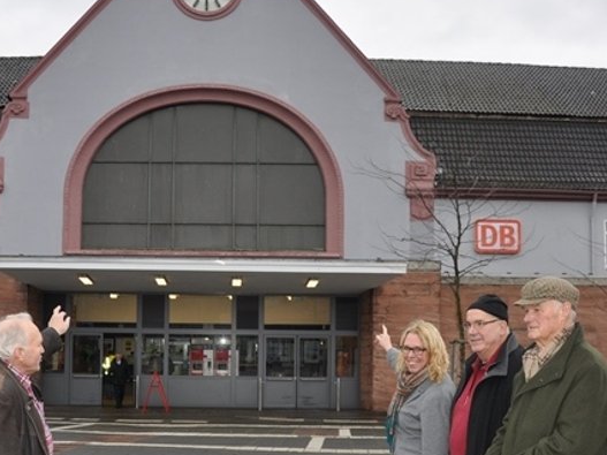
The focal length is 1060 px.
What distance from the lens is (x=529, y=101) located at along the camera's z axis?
3551cm

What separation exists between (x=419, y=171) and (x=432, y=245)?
205 centimetres

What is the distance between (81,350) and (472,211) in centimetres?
1180

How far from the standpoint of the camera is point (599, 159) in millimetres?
32393

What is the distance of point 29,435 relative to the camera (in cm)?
599

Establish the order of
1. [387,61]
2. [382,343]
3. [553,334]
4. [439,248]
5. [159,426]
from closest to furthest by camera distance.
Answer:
[553,334]
[382,343]
[159,426]
[439,248]
[387,61]

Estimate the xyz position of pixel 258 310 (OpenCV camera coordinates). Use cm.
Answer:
(-129, 238, 3047)

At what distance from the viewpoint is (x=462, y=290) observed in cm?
2899

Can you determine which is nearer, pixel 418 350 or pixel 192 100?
pixel 418 350

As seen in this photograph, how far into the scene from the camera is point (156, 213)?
28187 millimetres

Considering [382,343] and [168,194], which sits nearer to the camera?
[382,343]

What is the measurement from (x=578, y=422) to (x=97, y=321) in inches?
1024

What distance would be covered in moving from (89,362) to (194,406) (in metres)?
3.27

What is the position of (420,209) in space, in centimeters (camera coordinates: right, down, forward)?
(312, -49, 2867)

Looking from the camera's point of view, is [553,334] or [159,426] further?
[159,426]

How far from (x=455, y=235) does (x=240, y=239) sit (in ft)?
18.8

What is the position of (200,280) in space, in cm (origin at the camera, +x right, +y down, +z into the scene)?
(-265, 137, 2735)

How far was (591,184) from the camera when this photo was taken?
103ft

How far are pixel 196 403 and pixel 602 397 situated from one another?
1003 inches

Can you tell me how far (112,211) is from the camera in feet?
92.3

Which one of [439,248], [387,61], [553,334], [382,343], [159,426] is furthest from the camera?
[387,61]

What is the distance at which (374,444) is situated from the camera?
1957 centimetres

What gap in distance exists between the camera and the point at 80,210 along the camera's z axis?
28073mm
